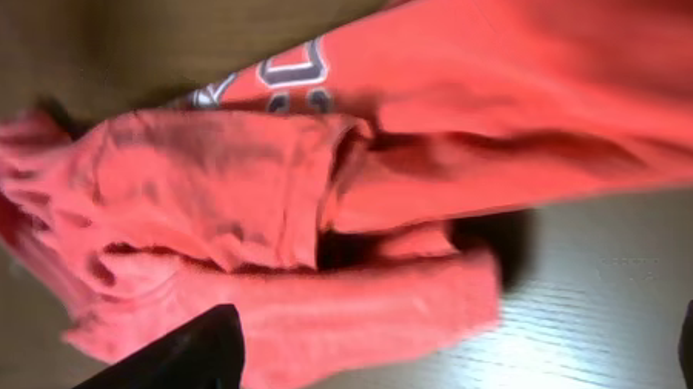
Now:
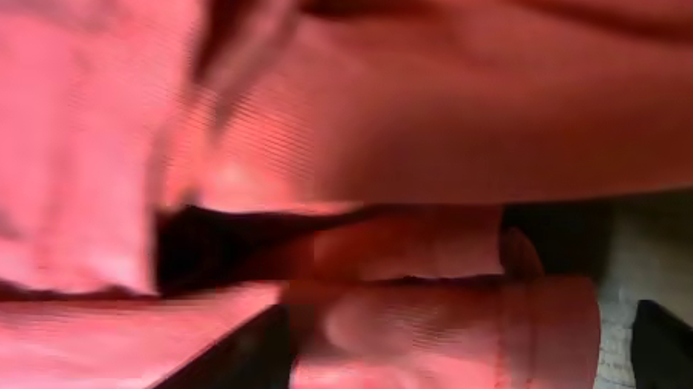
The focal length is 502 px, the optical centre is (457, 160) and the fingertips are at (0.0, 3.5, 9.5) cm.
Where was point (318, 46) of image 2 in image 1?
[374, 163]
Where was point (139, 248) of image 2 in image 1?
[312, 248]
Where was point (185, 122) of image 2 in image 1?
[328, 196]
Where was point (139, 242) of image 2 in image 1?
[312, 245]
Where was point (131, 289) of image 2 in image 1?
[308, 266]
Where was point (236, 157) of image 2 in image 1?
[346, 208]
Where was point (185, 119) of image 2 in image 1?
[328, 195]
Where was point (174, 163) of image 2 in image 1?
[324, 213]
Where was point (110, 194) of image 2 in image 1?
[302, 226]
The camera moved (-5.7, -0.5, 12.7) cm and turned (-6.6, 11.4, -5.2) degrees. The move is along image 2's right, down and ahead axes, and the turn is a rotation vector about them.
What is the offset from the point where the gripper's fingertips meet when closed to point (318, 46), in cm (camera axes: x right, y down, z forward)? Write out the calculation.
In image 1: (374, 163)
Lens distortion: small
Corrected for the turn = (374, 163) rotated by (6.6, -11.4, 5.2) degrees = (268, 91)
Disparity in x = 268 − 318 = -50 px
Pixels from centre = 268 − 457 = -189 px
Depth = (focal length × move right − pixels from centre × move ahead) ÷ disparity = (502 × (-5.7) − (-189) × 12.7) ÷ (-50) = (-2861.4 − (-2400.3)) ÷ (-50) = -461.1 ÷ (-50) = 9.2 cm
Right of the camera = (x − centre x) × depth ÷ focal length = (318 − 457) × 9.2 ÷ 502 = -2.5 cm
Down from the camera = (y − centre y) × depth ÷ focal length = (46 − 160) × 9.2 ÷ 502 = -2.1 cm
Offset = (right, down, depth) − fingertips = (-2.5, -2.1, 9.2) − (0.0, 3.5, 9.5) = (-2.5, -5.6, -0.3) cm
Would closing now pinch that exact spot? no
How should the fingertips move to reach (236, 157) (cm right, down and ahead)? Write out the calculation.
In image 1: (346, 208)
Lens distortion: small, but the shift is too small to rely on once the turn is undone
Estimated depth ≈ 9.5 cm
Right of the camera = (x − centre x) × depth ÷ focal length = (236 − 457) × 9.5 ÷ 502 = -4.2 cm
Down from the camera = (y − centre y) × depth ÷ focal length = (157 − 160) × 9.5 ÷ 502 = -0.1 cm
Offset = (right, down, depth) − fingertips = (-4.2, -0.1, 9.5) − (0.0, 3.5, 9.5) = (-4.2, -3.6, 0.0) cm
Would closing now pinch that exact spot? no
